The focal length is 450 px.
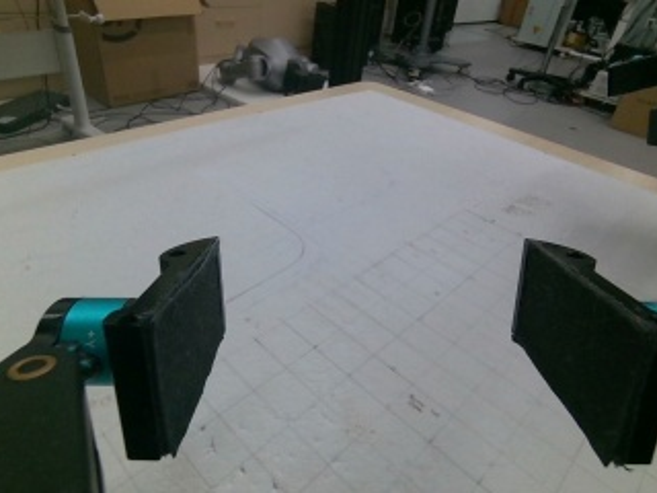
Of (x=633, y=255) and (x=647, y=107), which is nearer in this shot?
(x=633, y=255)

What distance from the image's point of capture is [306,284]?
0.270 m

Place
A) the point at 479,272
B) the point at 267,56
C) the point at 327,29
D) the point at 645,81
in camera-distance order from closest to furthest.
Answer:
the point at 479,272 < the point at 645,81 < the point at 267,56 < the point at 327,29

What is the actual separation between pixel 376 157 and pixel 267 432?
0.306 m

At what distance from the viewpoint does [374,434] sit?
0.635ft

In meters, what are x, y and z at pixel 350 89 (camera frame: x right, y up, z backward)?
(0.031, 0.225, -0.638)

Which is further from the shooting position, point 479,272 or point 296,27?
point 296,27

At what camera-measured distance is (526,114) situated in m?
2.830

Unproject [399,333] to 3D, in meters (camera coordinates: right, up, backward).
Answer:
(0.039, -0.048, -0.244)

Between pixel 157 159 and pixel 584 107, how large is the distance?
341.4 cm

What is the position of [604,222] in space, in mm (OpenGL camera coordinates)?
(232, 20, -373)

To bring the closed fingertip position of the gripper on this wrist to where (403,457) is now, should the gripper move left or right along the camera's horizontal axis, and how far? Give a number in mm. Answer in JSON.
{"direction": "right", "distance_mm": 22}

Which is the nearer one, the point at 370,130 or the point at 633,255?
the point at 633,255

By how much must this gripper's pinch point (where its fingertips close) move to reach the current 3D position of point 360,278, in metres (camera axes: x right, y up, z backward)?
(0.011, -0.012, -0.166)

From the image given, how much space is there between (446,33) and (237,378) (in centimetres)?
431.4

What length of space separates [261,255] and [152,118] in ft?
6.838

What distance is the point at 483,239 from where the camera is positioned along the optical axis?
1.088 feet

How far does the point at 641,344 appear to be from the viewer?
6.6 cm

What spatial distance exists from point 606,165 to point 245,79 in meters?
2.348

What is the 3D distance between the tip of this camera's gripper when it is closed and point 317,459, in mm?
106

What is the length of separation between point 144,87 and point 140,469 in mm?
2421

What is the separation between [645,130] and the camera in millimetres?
2619

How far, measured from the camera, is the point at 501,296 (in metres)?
0.279

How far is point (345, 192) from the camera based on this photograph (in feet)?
1.212

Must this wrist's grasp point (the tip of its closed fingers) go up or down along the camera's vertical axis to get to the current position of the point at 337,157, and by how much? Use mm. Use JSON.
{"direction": "up", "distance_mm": 93}

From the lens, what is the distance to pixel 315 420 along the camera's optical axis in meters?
0.196

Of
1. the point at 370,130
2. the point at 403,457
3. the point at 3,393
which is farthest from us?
the point at 370,130
